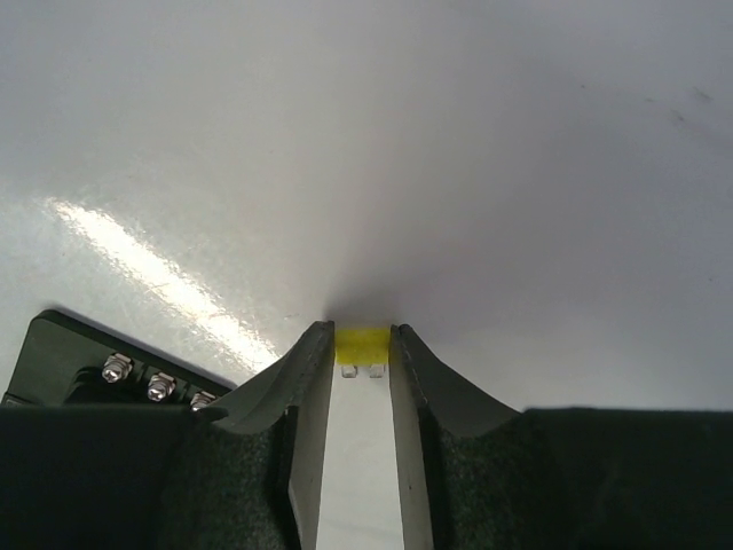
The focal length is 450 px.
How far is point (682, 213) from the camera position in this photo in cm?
14.0

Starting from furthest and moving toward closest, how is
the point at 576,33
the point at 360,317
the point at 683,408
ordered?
the point at 683,408 → the point at 360,317 → the point at 576,33

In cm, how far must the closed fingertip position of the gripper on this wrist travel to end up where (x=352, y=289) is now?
1.4

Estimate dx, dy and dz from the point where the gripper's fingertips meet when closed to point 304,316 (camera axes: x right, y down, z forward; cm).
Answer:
(-1.6, -0.5, 0.2)

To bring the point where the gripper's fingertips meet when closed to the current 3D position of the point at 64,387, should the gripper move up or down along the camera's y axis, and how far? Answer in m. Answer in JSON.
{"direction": "down", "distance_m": 0.020}

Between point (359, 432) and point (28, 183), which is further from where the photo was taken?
point (359, 432)

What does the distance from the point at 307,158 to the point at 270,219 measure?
0.022 metres

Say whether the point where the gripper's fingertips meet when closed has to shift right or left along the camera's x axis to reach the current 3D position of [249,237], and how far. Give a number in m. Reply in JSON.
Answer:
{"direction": "left", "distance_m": 0.032}

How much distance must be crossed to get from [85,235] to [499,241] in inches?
5.12

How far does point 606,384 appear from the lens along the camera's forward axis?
0.537 ft

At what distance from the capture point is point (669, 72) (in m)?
0.125

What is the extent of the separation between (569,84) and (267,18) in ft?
0.279

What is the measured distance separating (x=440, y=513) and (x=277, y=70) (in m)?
0.114

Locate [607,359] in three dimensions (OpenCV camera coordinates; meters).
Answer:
(0.085, 0.029, 0.160)

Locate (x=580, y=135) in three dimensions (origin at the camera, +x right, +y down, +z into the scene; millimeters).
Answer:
(62, -42, 131)

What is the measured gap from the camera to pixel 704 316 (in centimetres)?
15.4

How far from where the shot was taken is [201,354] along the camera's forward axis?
15.6 centimetres

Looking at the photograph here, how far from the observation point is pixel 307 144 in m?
0.131

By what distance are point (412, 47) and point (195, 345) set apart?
117 millimetres

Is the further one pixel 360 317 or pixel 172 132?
pixel 360 317

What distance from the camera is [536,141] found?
5.16 inches

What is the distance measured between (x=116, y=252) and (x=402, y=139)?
0.315 ft

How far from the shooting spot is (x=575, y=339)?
156 millimetres

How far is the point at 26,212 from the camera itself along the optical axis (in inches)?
5.37

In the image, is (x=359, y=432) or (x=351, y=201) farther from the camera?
(x=359, y=432)

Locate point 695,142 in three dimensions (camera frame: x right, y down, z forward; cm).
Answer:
(9.7, -4.0, 13.2)

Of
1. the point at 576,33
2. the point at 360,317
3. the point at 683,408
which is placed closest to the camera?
the point at 576,33
